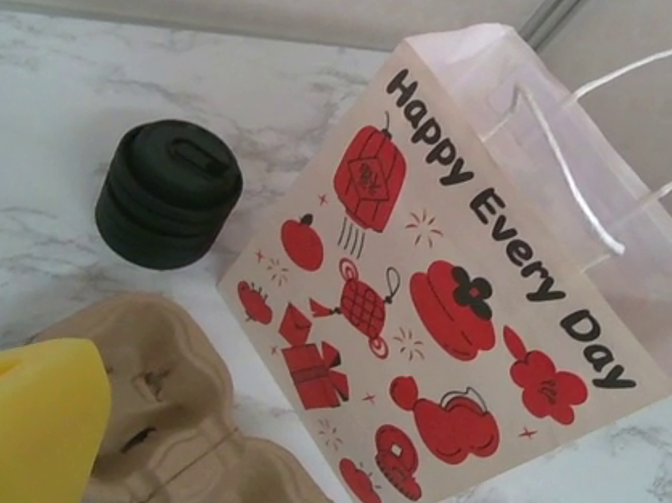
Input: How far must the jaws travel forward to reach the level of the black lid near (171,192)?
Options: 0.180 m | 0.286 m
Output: 0.286 m
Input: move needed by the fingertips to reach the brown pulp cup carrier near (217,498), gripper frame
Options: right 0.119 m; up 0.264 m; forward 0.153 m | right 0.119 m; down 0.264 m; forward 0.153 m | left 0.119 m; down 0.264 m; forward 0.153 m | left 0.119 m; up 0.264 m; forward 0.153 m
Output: left 0.119 m; down 0.264 m; forward 0.153 m
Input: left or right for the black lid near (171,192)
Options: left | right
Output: left
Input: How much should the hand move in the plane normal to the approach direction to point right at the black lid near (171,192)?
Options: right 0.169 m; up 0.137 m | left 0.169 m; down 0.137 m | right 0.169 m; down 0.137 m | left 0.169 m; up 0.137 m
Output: left 0.169 m; down 0.137 m
